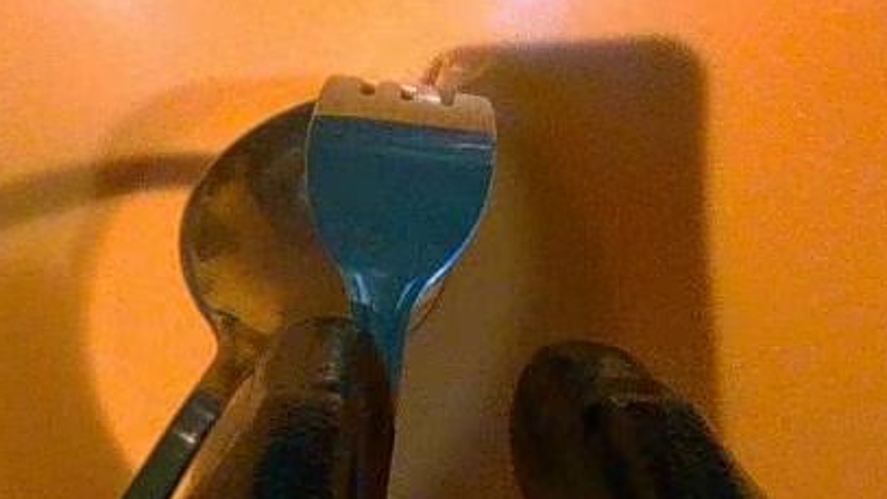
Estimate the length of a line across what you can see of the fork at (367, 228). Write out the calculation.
Actual size ≈ 2.3 cm
Edge pixels: (309, 220), (468, 242)
Apparent size = √((468 - 309)² + (242 - 220)²) = 161 px
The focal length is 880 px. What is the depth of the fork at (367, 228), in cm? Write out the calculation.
Depth = focal length · actual size / apparent size = 880 · 2.3 / 161 = 12.6 cm
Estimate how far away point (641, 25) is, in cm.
13.3
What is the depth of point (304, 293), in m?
0.135
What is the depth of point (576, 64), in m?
0.137
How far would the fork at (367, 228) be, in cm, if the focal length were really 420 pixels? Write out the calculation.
Depth = focal length · actual size / apparent size = 420 · 2.3 / 161 = 6.0 cm
